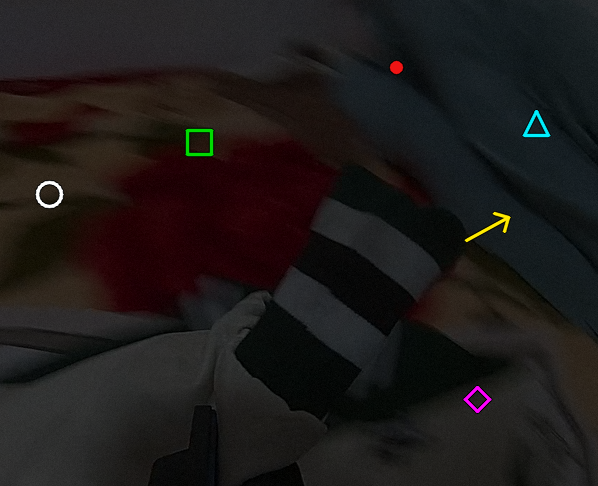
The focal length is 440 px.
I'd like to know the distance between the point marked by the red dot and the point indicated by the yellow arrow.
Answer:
0.300 m.
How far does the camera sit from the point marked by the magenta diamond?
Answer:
0.366 m.
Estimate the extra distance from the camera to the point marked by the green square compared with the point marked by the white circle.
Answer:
0.140 m.
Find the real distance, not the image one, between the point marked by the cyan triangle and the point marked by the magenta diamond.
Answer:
0.391 m.
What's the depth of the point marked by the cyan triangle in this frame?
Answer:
0.534 m.
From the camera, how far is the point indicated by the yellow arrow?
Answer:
0.541 m.
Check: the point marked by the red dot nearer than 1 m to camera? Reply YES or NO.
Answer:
YES.
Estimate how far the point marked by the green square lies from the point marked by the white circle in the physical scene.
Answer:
0.229 m.
